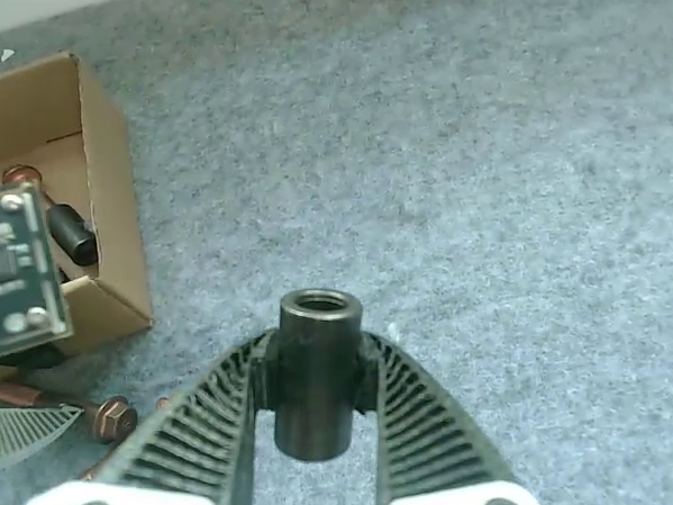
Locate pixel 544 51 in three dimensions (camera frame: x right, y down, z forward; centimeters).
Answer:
(12.1, -11.7, 29.2)

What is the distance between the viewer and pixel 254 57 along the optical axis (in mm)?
329

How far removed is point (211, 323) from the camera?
0.248m

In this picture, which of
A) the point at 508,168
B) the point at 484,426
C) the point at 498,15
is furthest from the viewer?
the point at 498,15

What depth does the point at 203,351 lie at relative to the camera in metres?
0.242

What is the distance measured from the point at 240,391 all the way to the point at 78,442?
0.583 ft

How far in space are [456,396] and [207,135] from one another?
0.670ft

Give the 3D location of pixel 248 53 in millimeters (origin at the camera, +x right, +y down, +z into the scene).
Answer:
(-57, -130, 331)

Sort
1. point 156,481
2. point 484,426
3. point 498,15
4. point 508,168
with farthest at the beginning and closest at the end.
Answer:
point 498,15 > point 508,168 > point 484,426 > point 156,481

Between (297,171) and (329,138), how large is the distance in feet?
0.090

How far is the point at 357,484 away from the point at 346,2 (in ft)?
0.959

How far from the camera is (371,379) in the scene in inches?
4.31

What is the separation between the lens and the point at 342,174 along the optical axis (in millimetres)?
276

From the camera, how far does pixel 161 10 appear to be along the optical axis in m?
0.366

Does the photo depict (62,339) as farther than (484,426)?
Yes

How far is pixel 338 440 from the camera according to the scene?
0.365ft

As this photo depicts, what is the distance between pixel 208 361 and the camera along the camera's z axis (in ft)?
0.787

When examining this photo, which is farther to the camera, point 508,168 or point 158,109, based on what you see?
point 158,109

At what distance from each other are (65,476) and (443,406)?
0.204 m

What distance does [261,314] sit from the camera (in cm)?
24.6

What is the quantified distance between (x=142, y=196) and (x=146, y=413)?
0.402 feet

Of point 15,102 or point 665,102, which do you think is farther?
point 15,102

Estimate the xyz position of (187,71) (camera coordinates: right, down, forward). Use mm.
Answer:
(-98, -118, 333)
